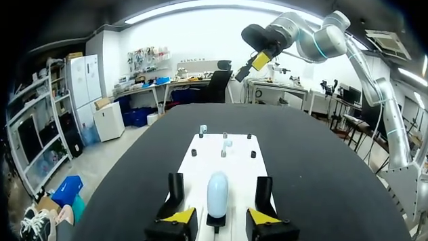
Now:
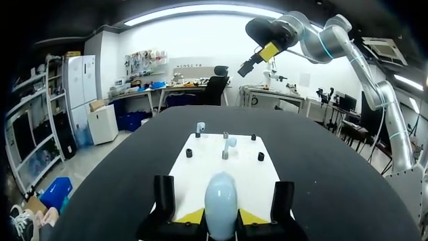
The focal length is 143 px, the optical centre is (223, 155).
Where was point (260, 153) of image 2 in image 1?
[252, 152]
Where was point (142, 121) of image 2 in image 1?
[148, 117]
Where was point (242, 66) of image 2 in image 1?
[239, 72]
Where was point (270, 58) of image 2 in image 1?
[262, 66]
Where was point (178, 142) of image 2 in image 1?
[184, 142]
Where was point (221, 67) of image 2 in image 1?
[224, 61]
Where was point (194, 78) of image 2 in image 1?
[198, 72]
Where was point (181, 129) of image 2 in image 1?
[186, 129]
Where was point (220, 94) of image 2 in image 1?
[224, 87]
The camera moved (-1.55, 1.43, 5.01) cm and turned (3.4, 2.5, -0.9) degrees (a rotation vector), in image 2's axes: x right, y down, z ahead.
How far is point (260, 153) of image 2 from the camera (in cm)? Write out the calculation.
In image 1: (252, 152)
Lens distortion: small
With the camera's turn undone = (252, 152) rotated by (-3.4, -2.5, 0.9) degrees = (246, 161)
Shift in x = 246 − 260 = -14 px
Pixels from centre = 246 − 223 = 23 px
Depth = (focal length × move right − pixels from centre × move ahead) / shift = (143 × (-1.55) − 23 × 5.01) / (-14) = (-221.65 − 115.23) / (-14) = -336.88 / (-14) = 24.1 cm
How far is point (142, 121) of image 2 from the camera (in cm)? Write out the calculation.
In image 1: (148, 117)
Lens distortion: too large to triangulate
Depth by eye ≈ 232.0 cm
